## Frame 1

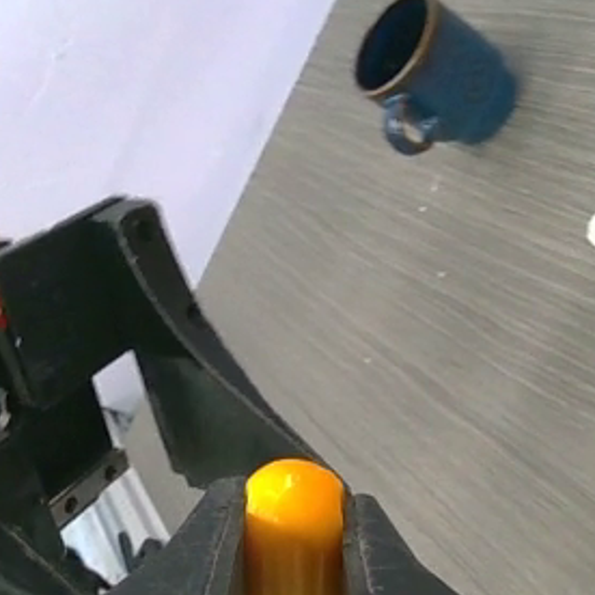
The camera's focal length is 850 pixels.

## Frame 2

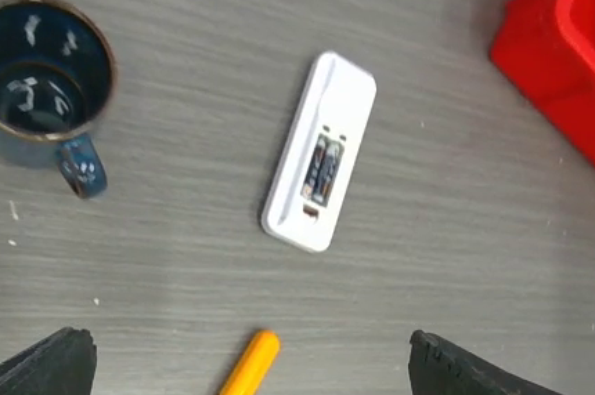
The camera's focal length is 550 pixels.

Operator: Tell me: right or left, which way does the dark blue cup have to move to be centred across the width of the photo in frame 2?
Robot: right
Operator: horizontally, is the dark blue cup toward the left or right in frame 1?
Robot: right
